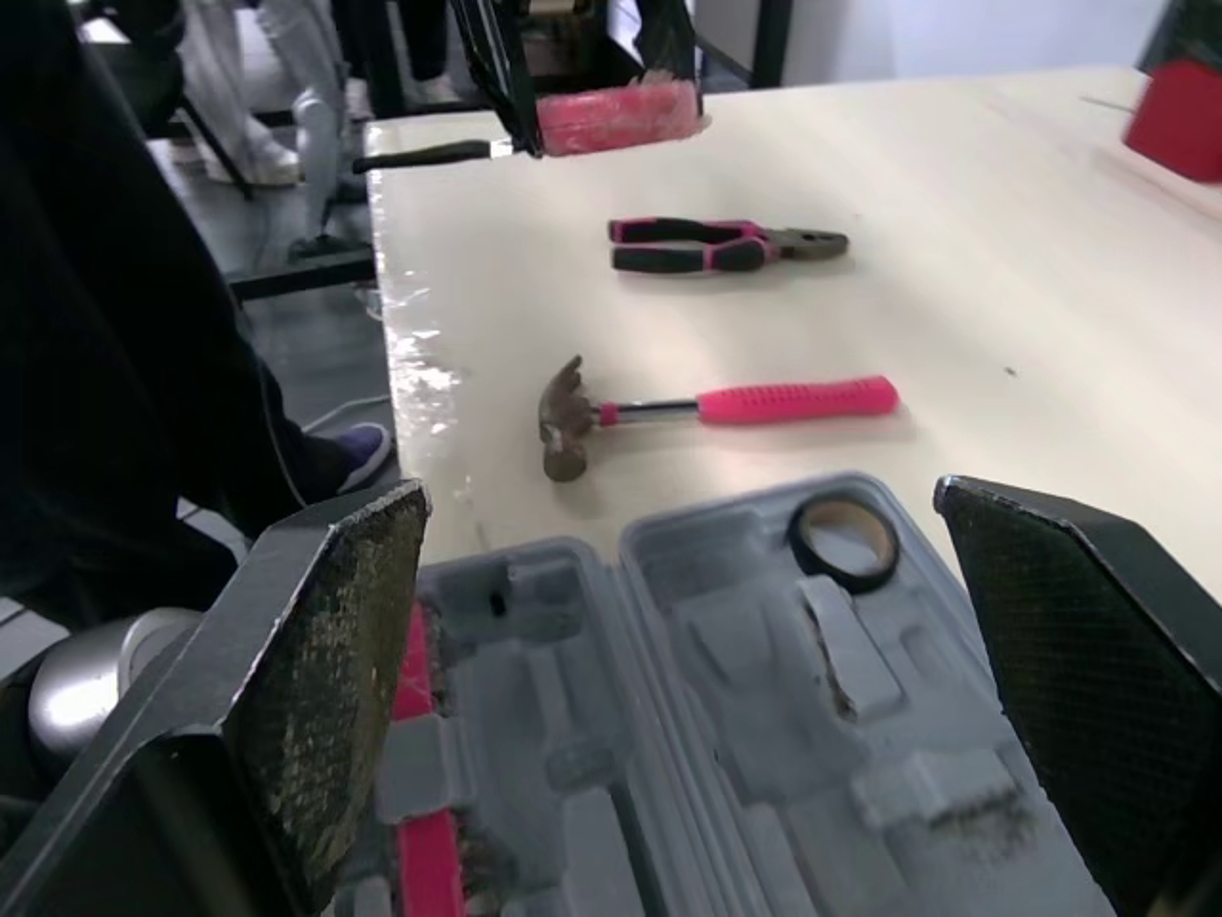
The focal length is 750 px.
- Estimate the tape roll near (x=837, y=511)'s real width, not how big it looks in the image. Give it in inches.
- 1.7 in.
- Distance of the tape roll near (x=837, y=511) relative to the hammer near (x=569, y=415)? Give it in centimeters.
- 13.1 cm.
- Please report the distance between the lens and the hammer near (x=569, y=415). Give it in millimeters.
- 358 mm.
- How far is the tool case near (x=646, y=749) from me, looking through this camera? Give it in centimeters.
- 23.9 cm.
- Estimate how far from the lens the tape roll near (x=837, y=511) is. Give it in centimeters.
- 30.8 cm.
